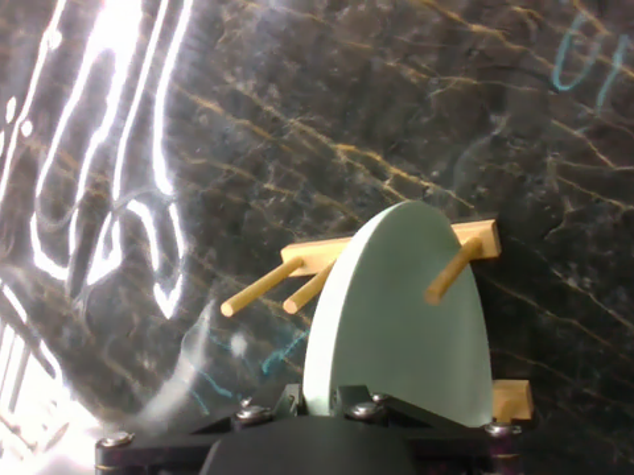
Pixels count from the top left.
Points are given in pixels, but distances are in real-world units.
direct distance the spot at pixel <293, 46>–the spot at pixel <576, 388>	286 mm
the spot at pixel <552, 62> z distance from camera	328 mm
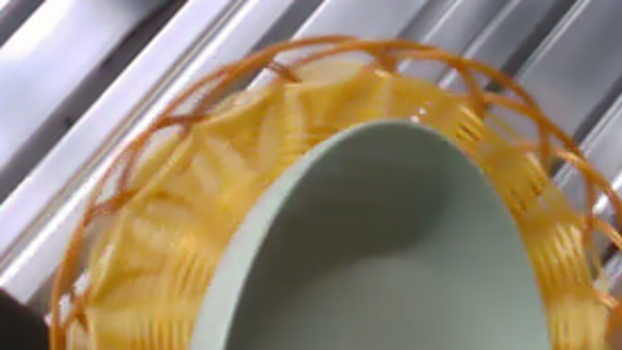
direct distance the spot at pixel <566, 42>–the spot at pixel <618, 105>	33 mm
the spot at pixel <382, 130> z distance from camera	227 mm
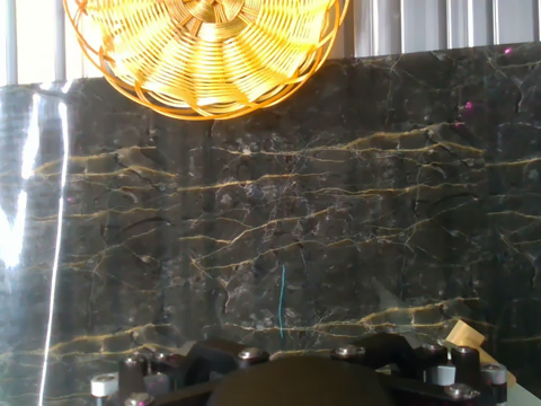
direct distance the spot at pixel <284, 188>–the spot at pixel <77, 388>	233 mm
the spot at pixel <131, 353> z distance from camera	426 mm
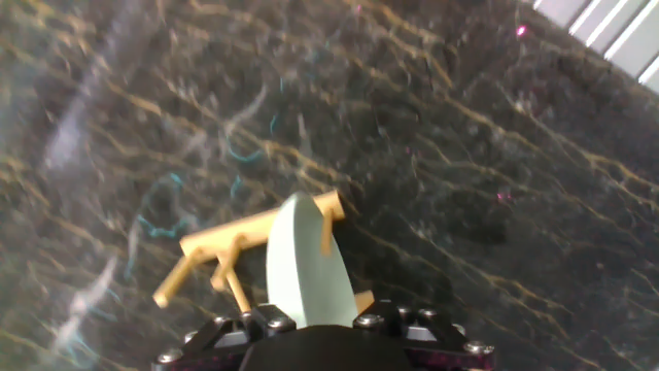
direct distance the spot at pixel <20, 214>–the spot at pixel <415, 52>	394 mm
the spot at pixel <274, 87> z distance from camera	403 mm
